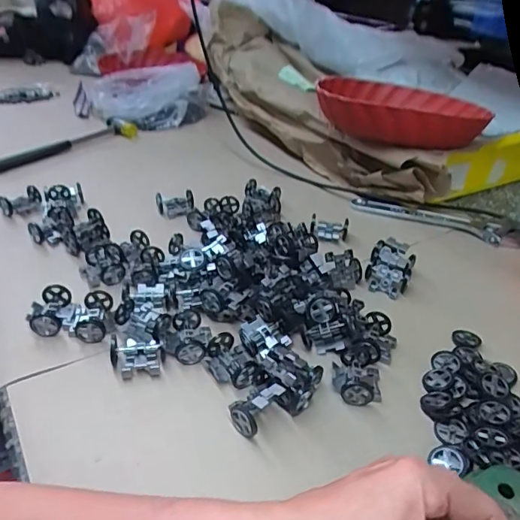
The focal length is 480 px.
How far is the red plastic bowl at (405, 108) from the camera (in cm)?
69.3
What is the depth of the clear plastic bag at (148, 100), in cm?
97.4
